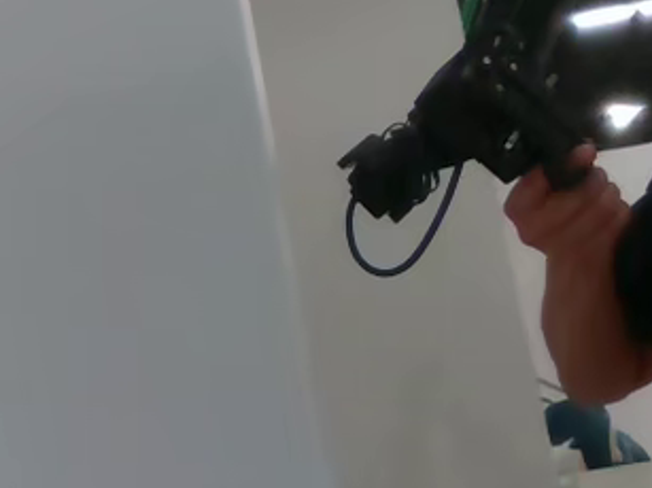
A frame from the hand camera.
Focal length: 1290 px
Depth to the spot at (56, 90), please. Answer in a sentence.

From where the picture was taken, the spot at (56, 90) is about 31.0 inches away.

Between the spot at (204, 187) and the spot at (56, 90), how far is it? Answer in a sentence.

The segment joining the spot at (56, 90) and the spot at (204, 187) has a length of 4.4 inches.

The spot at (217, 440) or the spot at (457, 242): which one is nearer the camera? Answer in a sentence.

In the depth comparison of the spot at (217, 440) and the spot at (457, 242), the closer one is the spot at (217, 440).

